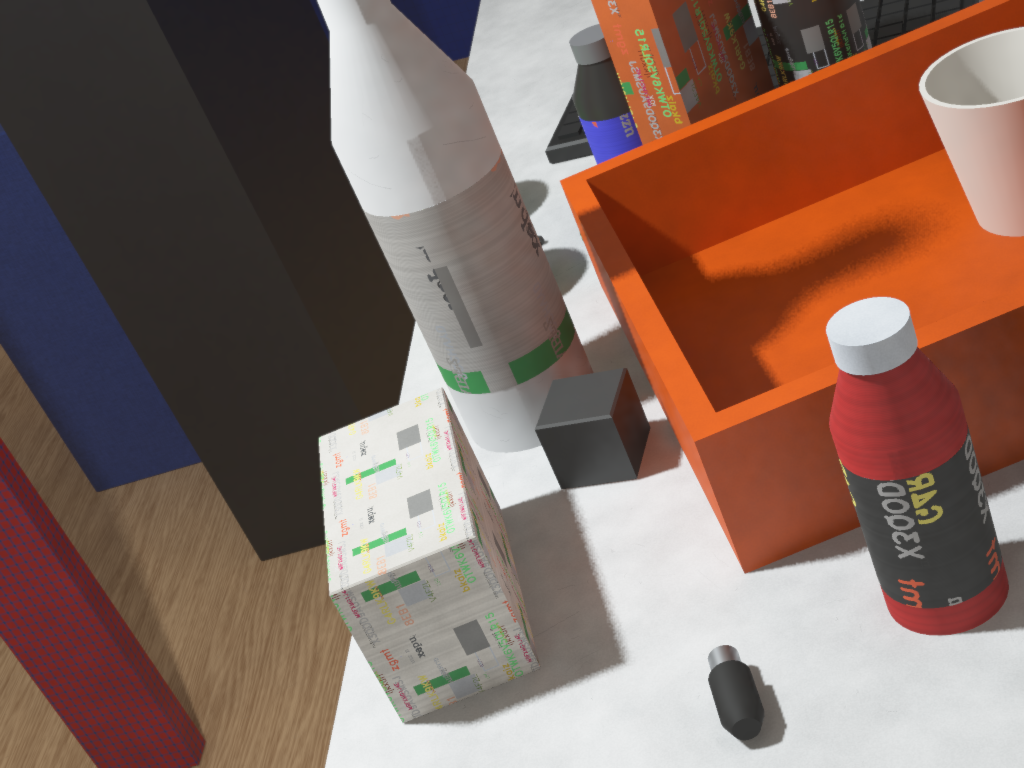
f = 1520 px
camera range to the plug at pixel (735, 693) ... 585 millimeters.
farther from lens, the surface at (979, 84) or the box at pixel (422, 558) ... The surface at (979, 84).
greater camera distance (the bottle at pixel (912, 474), the block at pixel (593, 429)) ... The block.
real distance the box at pixel (422, 558) to the block at pixel (593, 429) ... 144 millimeters.
d(the bottle at pixel (912, 474), the plug at pixel (735, 693)) ... 110 millimeters.
